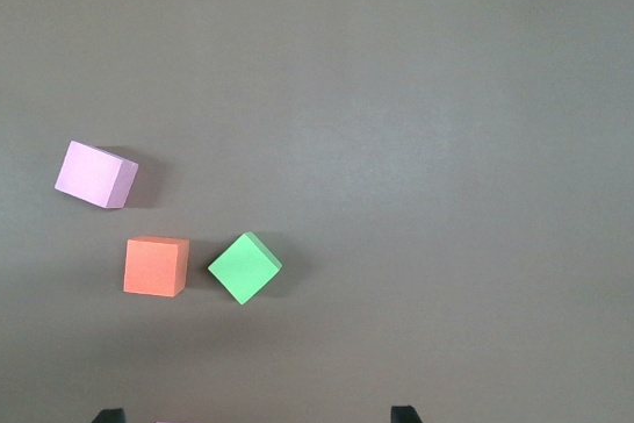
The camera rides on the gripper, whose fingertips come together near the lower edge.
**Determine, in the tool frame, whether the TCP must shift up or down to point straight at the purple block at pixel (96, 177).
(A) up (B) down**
A

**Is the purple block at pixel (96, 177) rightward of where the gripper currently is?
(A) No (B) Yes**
A

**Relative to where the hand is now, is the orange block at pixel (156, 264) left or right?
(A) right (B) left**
B

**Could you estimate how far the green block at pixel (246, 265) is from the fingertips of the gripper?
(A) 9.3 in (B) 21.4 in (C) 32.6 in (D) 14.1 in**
D

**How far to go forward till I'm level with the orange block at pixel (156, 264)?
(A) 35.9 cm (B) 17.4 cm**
A

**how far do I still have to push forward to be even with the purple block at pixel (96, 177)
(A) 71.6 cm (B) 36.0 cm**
B

